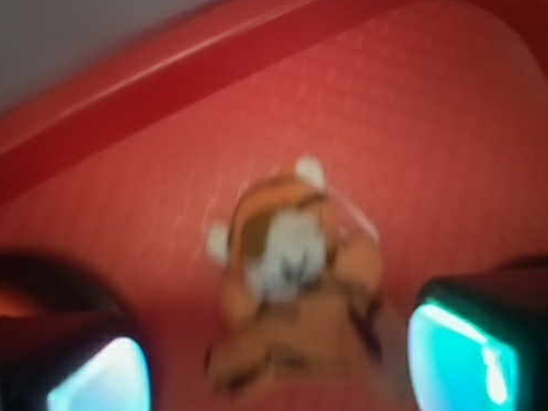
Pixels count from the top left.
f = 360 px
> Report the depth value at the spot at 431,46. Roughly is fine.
12 centimetres.
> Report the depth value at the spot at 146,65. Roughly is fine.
10 centimetres.
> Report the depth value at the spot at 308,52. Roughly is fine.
12 centimetres.
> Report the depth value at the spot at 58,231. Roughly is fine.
11 centimetres.
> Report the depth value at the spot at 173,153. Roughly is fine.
11 centimetres.
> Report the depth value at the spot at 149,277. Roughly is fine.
11 centimetres.
